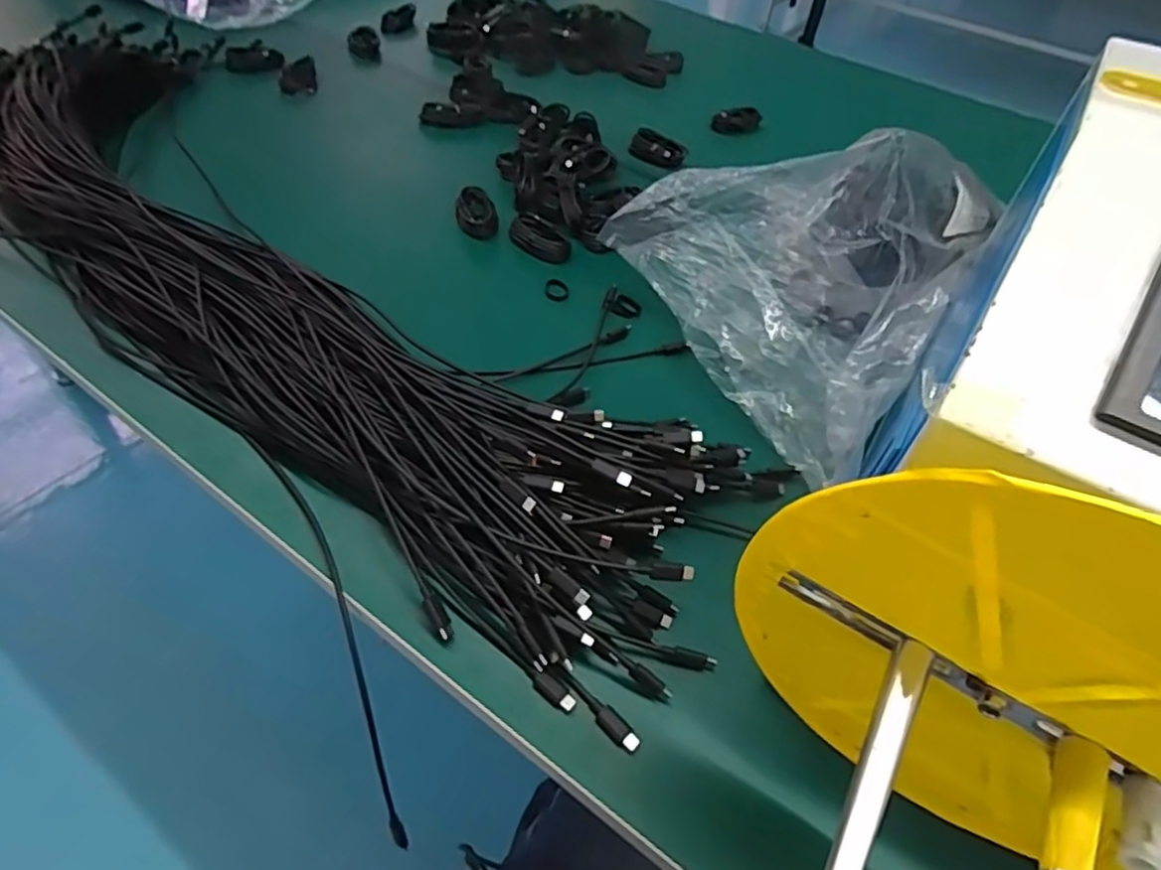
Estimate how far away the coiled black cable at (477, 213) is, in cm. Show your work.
Edges: (476, 186), (477, 239)
Actual size ≈ 5.8 cm
Size in pixels = √((477 − 476)² + (239 − 186)²) = 53 px
Focal length ≈ 670 px
Distance from the camera = focal length × actual size ÷ size in pixels = 670 × 5.8 ÷ 53 = 73.3 cm
